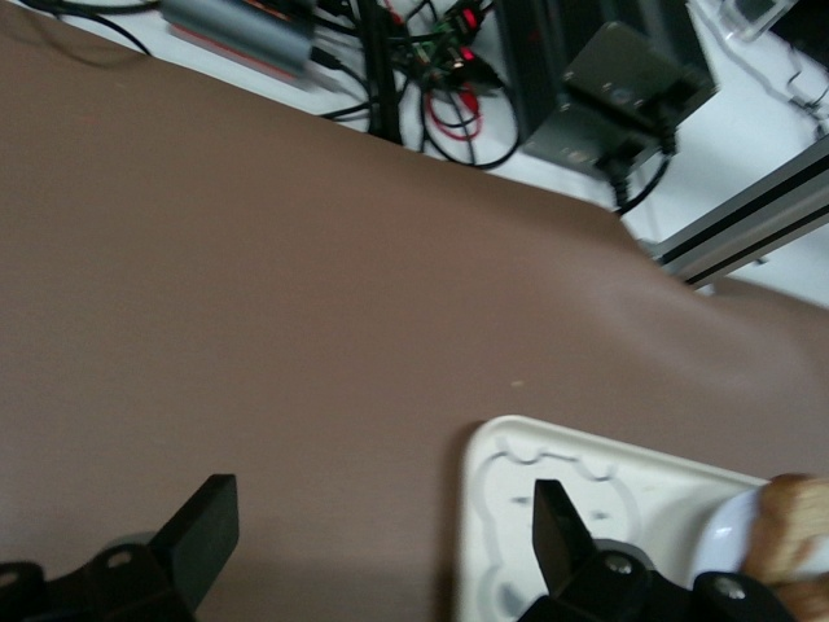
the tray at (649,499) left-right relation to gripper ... right
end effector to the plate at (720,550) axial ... 14.0 centimeters
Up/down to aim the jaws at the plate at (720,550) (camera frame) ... down
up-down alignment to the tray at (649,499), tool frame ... 7.1 centimeters down
